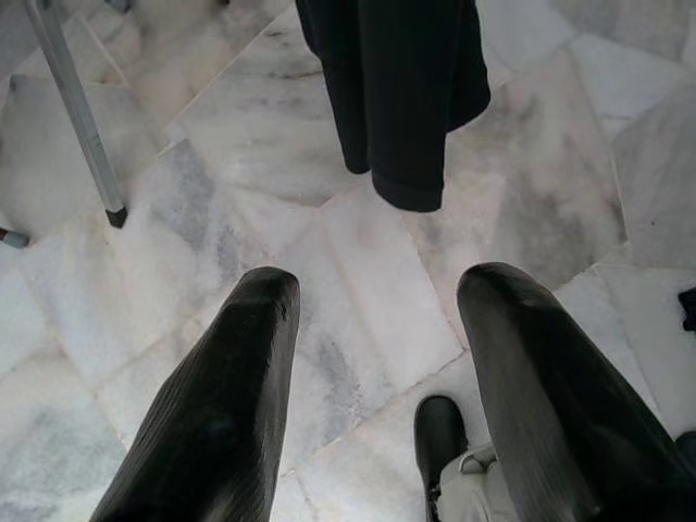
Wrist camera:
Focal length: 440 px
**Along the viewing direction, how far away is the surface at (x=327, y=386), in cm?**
~66.0 cm

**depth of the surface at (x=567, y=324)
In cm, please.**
~7.2 cm

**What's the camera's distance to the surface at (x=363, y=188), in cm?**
~70.1 cm

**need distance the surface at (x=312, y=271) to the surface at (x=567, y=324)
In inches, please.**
~24.6 in

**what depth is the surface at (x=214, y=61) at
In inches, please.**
~30.2 in

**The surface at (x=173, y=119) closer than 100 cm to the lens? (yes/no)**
yes

